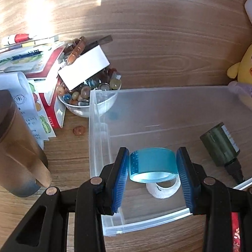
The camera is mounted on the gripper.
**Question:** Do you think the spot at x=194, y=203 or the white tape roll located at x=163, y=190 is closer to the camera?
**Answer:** The spot at x=194, y=203

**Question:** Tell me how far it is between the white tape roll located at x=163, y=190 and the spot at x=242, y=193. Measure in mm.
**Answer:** 108 mm

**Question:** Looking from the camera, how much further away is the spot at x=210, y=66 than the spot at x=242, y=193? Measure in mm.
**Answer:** 252 mm

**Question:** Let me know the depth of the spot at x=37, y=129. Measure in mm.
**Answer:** 208 mm

